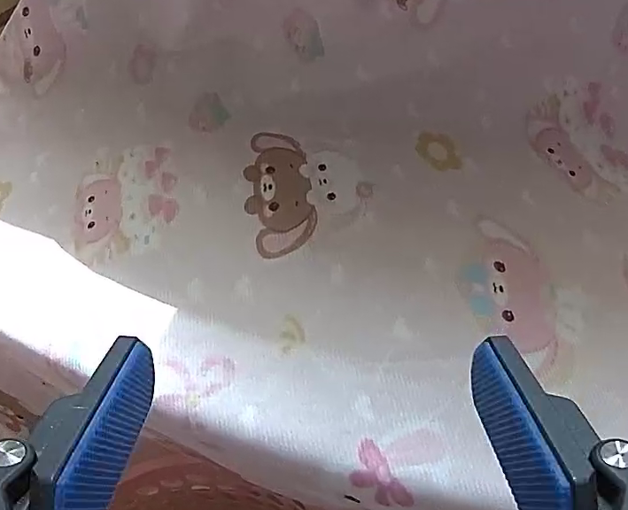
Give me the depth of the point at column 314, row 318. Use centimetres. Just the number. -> 22.5
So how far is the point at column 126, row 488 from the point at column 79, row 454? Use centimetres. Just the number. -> 35.5
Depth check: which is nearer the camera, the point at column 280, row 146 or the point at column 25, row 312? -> point at column 25, row 312
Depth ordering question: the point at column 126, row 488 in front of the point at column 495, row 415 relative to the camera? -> No
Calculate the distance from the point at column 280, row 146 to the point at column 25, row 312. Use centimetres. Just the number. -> 16.7
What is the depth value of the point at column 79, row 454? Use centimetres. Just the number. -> 7.8
